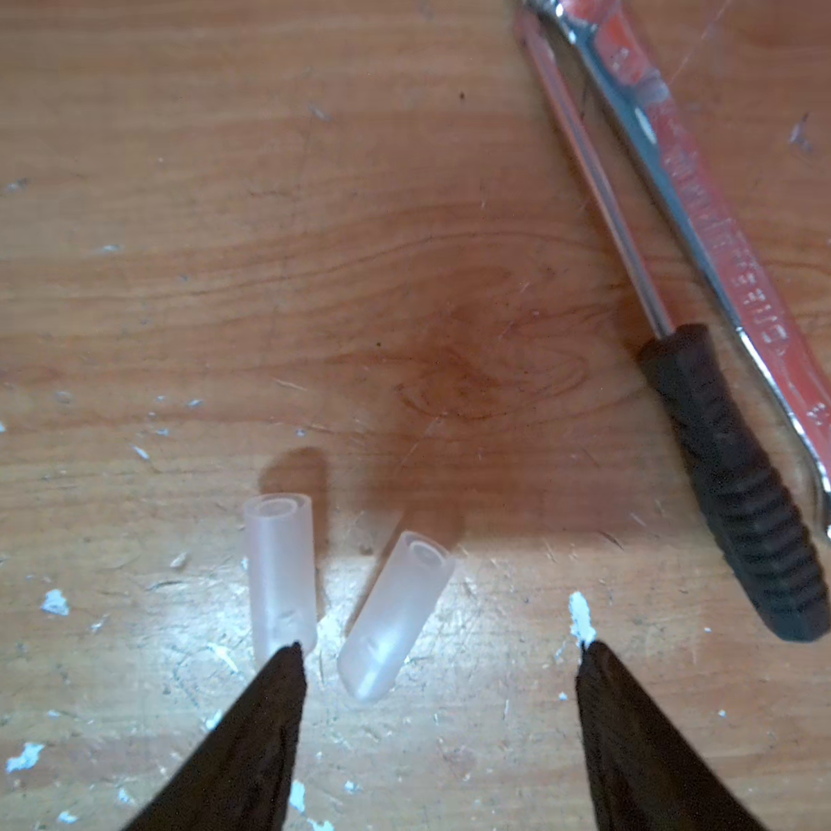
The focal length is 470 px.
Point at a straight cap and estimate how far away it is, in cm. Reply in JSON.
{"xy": [280, 568], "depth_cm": 10.8}
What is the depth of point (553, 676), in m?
0.127
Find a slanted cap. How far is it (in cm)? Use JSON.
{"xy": [394, 618], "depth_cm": 11.7}
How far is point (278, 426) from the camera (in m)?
0.113
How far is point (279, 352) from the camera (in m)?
0.110
